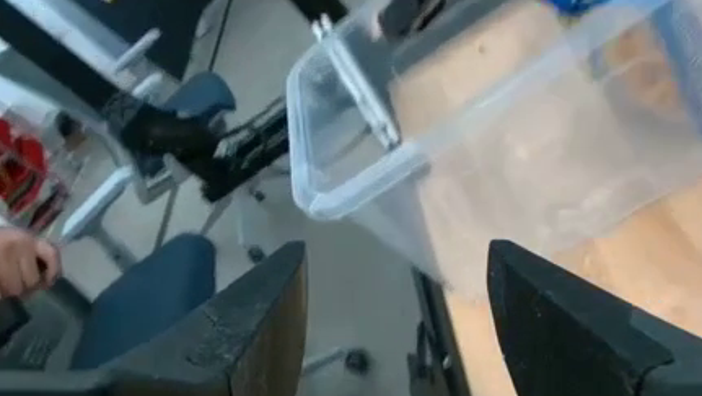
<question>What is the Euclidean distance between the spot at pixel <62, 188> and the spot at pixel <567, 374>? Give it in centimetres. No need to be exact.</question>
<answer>Close to 504 cm.</answer>
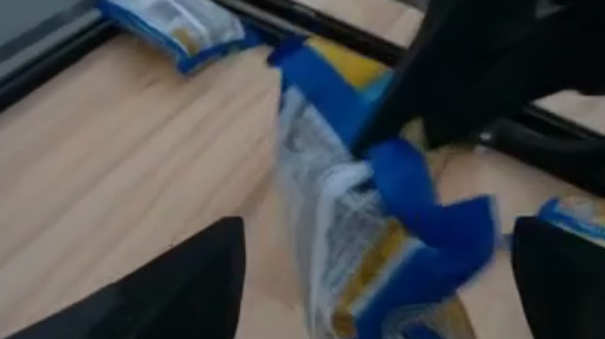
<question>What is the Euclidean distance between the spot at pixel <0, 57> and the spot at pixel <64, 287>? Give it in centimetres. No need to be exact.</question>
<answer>Close to 170 cm.</answer>
